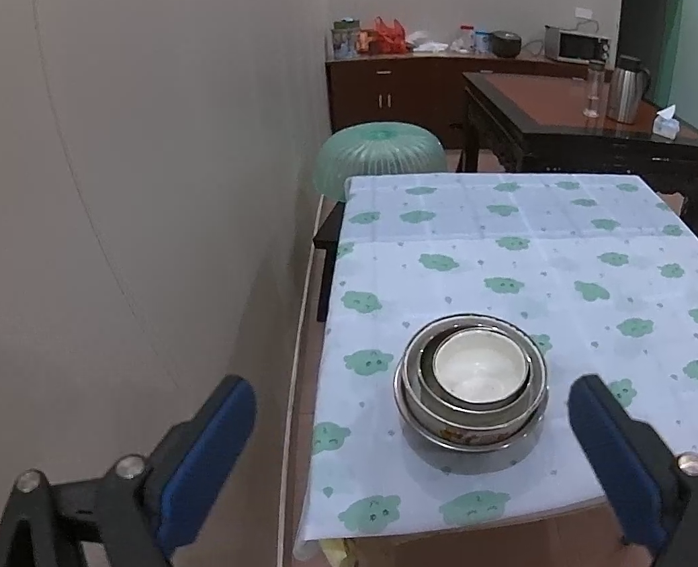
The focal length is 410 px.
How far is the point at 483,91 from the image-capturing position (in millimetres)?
1554

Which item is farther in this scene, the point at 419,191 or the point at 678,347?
the point at 419,191

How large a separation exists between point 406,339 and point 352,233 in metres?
0.295

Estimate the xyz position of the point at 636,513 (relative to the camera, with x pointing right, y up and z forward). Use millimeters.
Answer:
(64, -56, 67)

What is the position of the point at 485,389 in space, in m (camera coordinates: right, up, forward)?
(0.149, -0.119, 0.429)

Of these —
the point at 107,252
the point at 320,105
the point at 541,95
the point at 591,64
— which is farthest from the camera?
the point at 320,105

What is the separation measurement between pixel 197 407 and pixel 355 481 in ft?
1.184

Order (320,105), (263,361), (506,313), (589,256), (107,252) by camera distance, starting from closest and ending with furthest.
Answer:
(107,252) < (506,313) < (589,256) < (263,361) < (320,105)

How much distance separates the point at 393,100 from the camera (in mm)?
2818

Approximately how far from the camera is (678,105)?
2761mm

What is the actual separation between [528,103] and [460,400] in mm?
1416

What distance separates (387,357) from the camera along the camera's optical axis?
1.858ft

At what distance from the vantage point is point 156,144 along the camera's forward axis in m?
0.569

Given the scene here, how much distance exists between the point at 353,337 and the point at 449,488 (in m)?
0.266

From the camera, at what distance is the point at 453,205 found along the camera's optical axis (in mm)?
861

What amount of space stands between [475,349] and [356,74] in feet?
8.989

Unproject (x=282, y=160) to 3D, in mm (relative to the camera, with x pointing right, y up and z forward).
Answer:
(-240, 422, 1380)

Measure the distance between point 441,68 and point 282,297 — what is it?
2271mm

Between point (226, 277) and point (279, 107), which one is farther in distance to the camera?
point (279, 107)

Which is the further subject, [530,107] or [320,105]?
[320,105]

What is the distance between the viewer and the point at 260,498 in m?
0.882

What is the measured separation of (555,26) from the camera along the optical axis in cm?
263.3

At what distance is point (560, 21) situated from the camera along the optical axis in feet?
8.517
